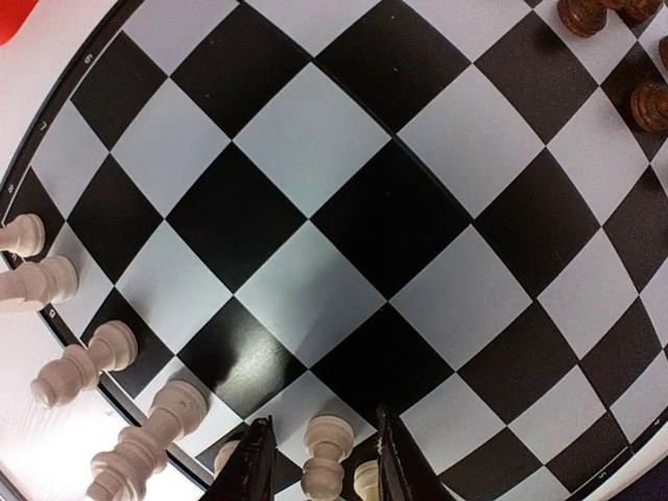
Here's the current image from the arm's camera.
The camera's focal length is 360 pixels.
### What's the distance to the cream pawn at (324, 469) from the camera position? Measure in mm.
about 86 millimeters

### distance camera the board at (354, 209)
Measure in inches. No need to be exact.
about 4 inches

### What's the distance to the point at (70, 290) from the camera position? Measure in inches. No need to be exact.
about 4 inches

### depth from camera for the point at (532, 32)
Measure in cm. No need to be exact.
about 8 centimeters

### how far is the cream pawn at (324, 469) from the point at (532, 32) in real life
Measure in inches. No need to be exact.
about 6 inches

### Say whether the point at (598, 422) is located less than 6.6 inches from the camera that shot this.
yes

